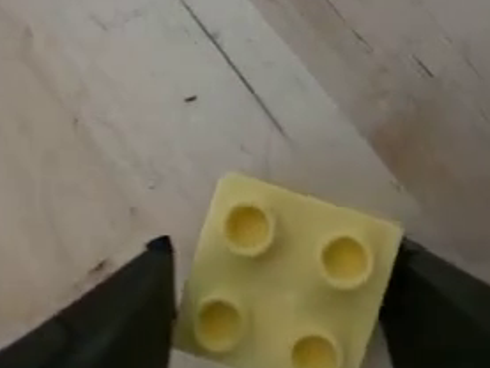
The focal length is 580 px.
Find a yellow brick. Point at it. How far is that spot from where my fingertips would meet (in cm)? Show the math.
Where the fingertips would meet: at (281, 263), depth ≈ 11.0 cm
Yellow brick: at (289, 289), depth ≈ 8.7 cm
Forward = object depth - fingertip depth = 8.7 - 11.0 = -2.3 cm
Right of the fingertips ≈ -0.1 cm
Down from the fingertips ≈ 0.0 cm
Distance = √(forward² + right² + down²) = √((-2.3)² + (-0.1)² + 0.0²) = 2.3 cm
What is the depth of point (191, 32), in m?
0.117
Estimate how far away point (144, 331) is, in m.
0.079
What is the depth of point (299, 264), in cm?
8.7
